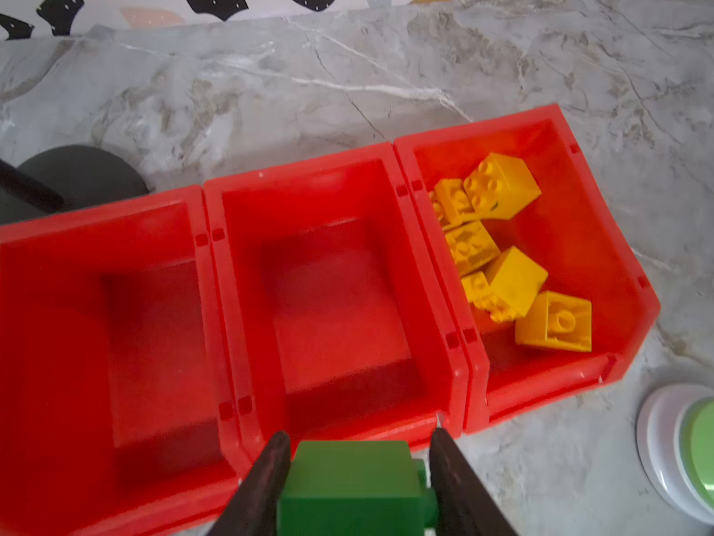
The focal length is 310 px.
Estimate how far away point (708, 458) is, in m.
0.203
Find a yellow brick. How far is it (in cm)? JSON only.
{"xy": [556, 325], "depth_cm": 21.0}
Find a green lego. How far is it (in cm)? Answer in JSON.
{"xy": [357, 488], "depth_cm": 7.5}
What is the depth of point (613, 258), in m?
0.191
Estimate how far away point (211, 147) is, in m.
0.280
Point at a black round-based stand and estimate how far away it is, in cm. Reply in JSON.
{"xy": [86, 173], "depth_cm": 25.0}
